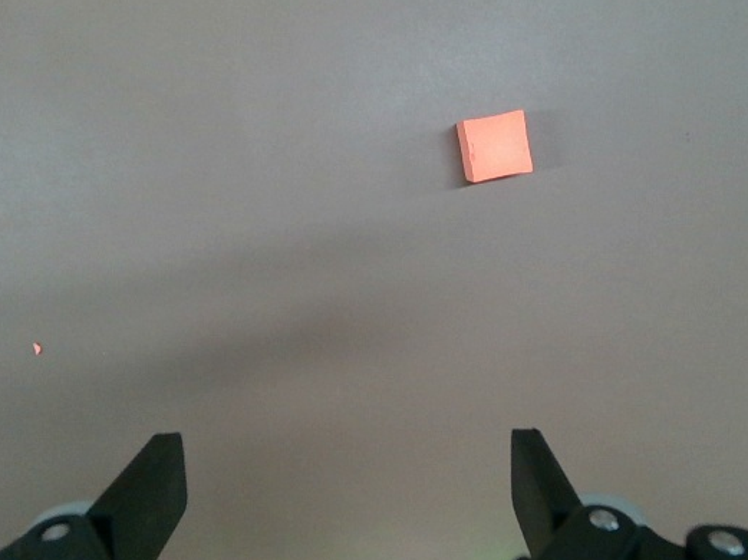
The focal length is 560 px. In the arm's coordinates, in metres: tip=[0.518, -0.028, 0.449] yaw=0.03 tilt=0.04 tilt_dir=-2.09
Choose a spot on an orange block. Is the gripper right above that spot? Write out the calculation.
Orange block: at (494, 141)
Going straight down, the gripper lands at: (381, 227)
Gap right in the image ≈ 0.117 m
Gap up in the image ≈ 0.093 m
Image right, in the arm's axes = (cos(yaw), sin(yaw)) = (cos(0.03), sin(0.03)) = (1.000, 0.030)
Image up, in the arm's axes = (-sin(yaw), cos(yaw)) = (-0.030, 1.000)
Move = gap right * image right + gap up * image up = 0.117 * (1.000, 0.030) + 0.093 * (-0.030, 1.000) = (0.114, 0.097) m
Goal = tip + move = (0.518, -0.028) + (0.114, 0.097) = (0.632, 0.069) m
Distance to move = sqrt(0.114^2 + 0.097^2) = 0.150 m
Lined up (within 0.02 m)? 0.150 >= 0.02, so no
